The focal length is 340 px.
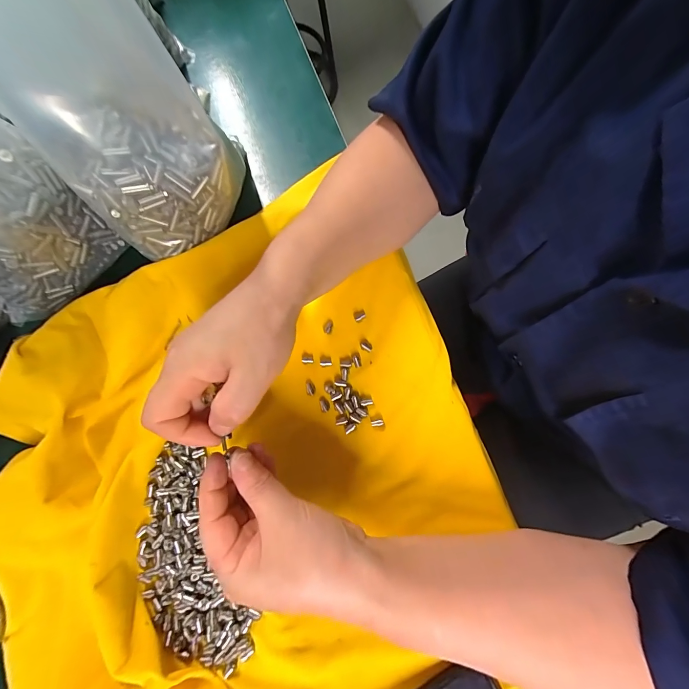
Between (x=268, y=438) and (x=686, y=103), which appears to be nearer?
(x=686, y=103)

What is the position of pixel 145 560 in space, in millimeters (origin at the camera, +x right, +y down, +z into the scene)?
(-154, 167, 261)

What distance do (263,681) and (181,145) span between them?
39.6cm

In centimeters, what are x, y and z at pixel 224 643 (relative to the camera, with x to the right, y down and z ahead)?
(-8.7, 21.7, 24.5)

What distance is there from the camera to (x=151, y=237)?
10.87 inches

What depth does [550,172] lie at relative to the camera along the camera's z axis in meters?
0.189

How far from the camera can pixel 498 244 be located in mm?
238

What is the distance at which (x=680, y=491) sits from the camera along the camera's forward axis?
6.42 inches

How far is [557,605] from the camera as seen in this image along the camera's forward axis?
186mm

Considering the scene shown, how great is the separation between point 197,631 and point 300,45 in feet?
1.849

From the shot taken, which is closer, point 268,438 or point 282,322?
point 282,322

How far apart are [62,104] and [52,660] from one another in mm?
390

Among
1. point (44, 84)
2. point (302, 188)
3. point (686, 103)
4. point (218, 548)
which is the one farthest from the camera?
point (302, 188)

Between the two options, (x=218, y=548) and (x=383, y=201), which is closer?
(x=218, y=548)

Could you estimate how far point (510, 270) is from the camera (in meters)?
0.234

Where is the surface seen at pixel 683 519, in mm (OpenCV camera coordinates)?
(165, 85, 164)

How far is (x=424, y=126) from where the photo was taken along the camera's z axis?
232mm

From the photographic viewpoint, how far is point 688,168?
13.7 cm

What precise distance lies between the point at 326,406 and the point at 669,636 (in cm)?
23.6

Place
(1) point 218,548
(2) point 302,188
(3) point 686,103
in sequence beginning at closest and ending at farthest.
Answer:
(3) point 686,103 < (1) point 218,548 < (2) point 302,188

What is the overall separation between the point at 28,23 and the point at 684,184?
33.8 centimetres

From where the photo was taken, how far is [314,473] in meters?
0.270

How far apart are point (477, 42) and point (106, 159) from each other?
25.8 cm
